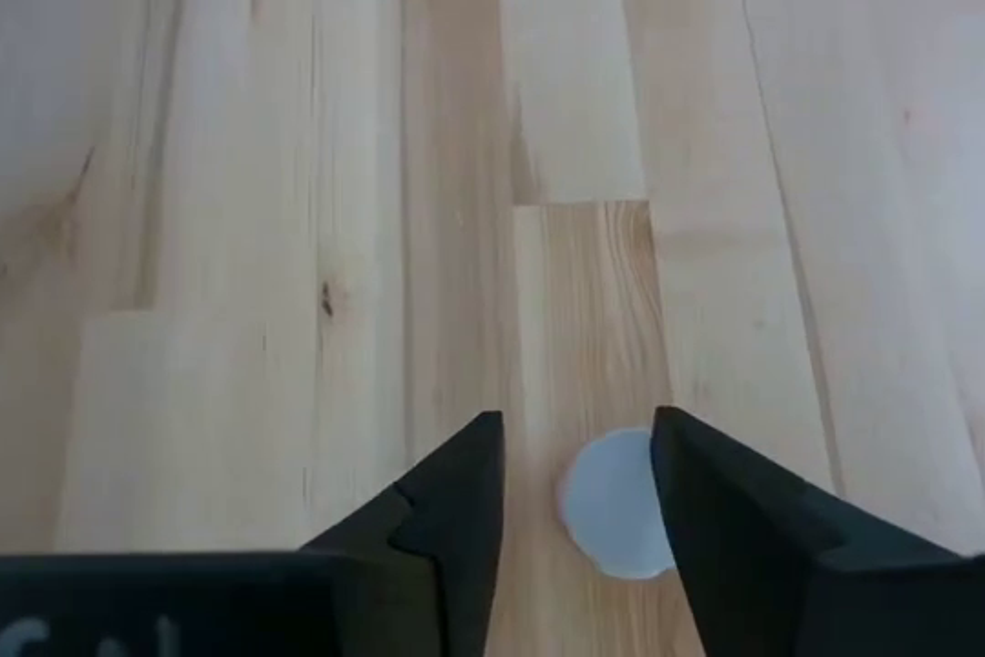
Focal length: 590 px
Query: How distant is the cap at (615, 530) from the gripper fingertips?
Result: Around 0.7 inches
